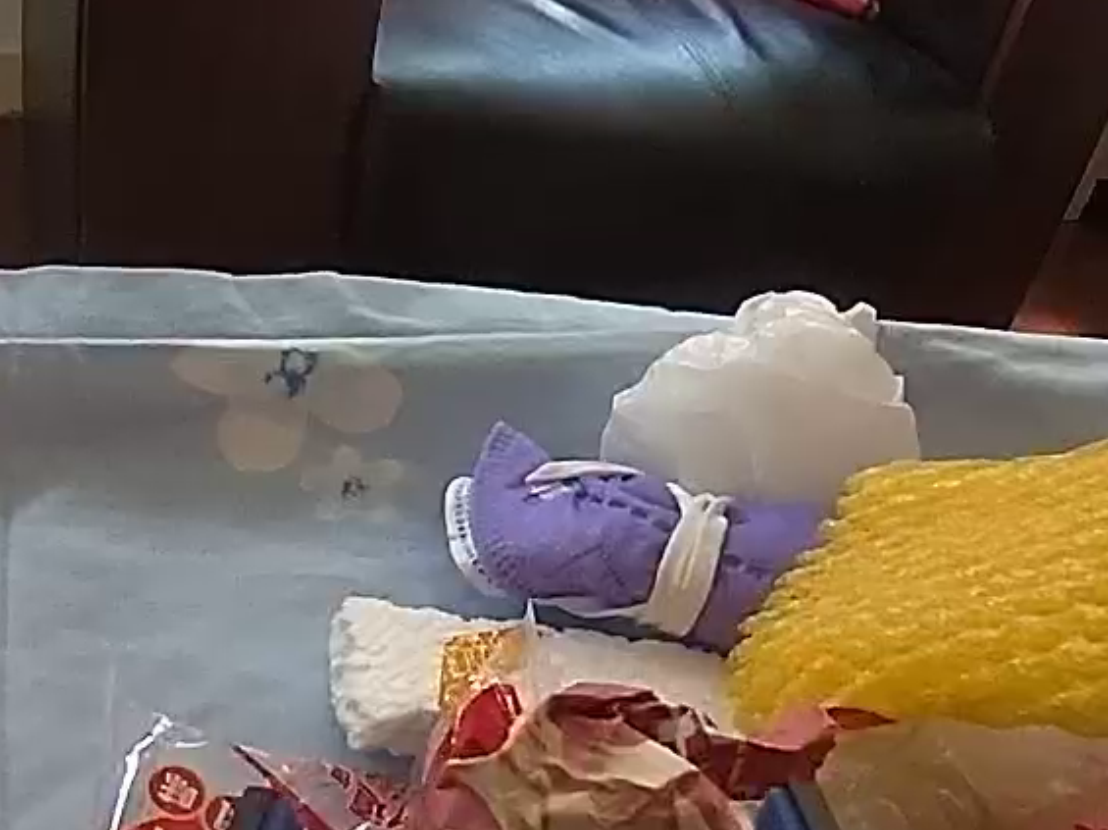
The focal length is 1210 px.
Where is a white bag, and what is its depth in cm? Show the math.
Pixel: (767, 407)
Edges: (653, 472), (879, 354)
Size in the image = sqrt((879 - 653)^2 + (472 - 354)^2) = 255 px
Physical size: about 5.1 cm
Distance from the camera = focal length * physical size / size in the image = 1210 * 5.1 / 255 = 24.2 cm
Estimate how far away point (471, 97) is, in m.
0.73
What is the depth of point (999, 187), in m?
0.98
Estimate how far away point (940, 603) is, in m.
0.16
